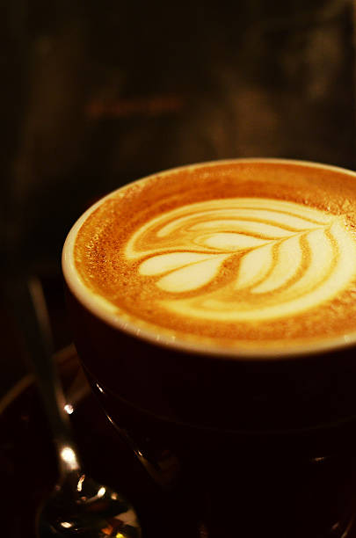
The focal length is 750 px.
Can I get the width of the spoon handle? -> 0.3 inches.
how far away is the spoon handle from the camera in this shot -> 10.1 inches.
